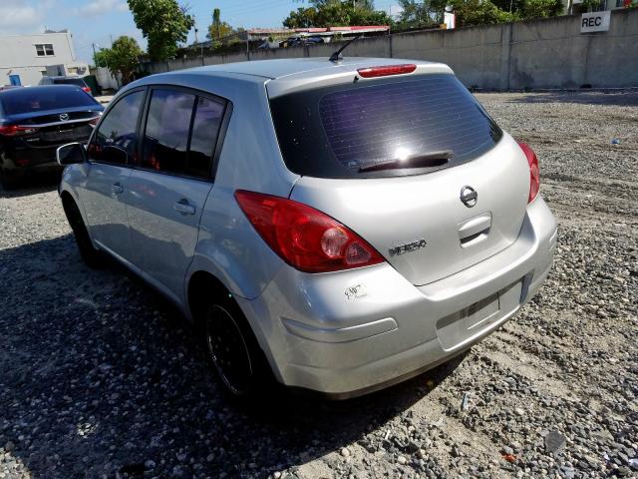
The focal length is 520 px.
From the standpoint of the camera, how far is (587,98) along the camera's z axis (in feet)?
52.5

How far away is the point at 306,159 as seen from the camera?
2344 millimetres

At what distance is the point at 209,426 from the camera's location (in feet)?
9.26

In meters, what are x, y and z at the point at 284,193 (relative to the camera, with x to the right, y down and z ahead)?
(-0.15, -0.20, 2.27)

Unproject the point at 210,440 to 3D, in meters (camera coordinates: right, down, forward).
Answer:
(-0.57, 1.06, 2.72)

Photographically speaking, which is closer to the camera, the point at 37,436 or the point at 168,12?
the point at 37,436

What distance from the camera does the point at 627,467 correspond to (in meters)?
2.34

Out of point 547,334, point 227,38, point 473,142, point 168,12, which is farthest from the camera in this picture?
point 227,38

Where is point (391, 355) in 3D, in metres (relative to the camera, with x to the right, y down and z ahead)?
(0.32, 0.51, 2.26)

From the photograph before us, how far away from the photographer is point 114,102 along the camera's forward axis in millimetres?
4113

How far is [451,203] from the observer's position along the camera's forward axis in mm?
2434

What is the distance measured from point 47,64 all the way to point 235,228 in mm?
79742

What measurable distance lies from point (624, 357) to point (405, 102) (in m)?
2.02

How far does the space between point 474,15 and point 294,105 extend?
36.2 m

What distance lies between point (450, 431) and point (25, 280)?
171 inches

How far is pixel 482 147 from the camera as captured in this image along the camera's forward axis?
2.84m

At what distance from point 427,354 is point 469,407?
669 millimetres

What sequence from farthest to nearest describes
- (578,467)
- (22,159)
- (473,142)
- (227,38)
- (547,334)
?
(227,38) > (22,159) > (547,334) > (473,142) > (578,467)

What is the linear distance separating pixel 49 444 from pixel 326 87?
7.88 ft

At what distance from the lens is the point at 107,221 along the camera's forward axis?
4.15 metres

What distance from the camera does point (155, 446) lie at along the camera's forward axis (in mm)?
2715

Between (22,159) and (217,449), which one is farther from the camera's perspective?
(22,159)

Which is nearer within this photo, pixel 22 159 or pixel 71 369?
pixel 71 369
